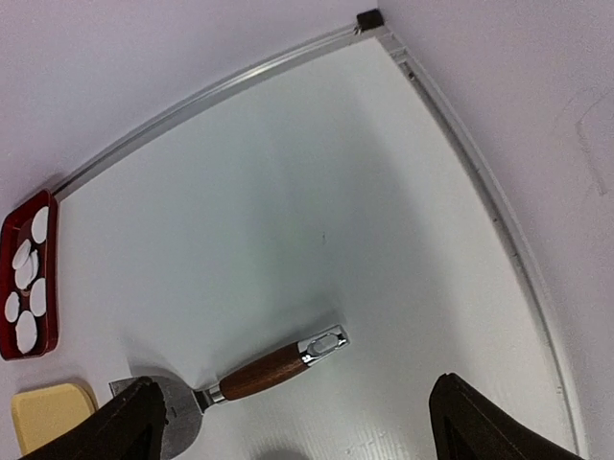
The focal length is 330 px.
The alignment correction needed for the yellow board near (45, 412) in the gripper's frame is 346 millimetres to the left and 268 millimetres down.
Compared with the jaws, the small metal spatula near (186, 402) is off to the left.
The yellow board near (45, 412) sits 450 millimetres from the gripper's fingertips.
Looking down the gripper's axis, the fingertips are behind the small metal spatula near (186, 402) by 105 millimetres.
